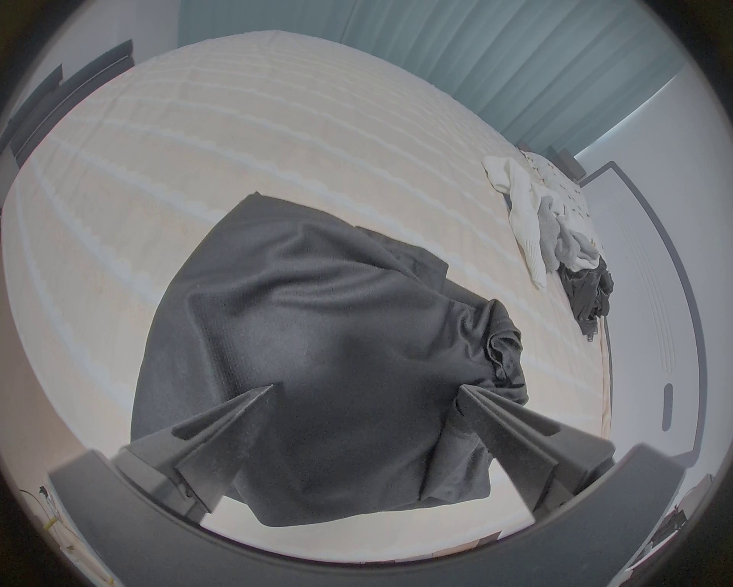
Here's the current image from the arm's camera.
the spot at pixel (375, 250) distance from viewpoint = 0.145 metres
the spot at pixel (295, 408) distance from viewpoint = 0.095 metres
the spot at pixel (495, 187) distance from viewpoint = 0.351 metres
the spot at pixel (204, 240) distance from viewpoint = 0.113 metres
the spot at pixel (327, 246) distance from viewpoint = 0.134 metres
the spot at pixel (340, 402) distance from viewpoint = 0.105 metres
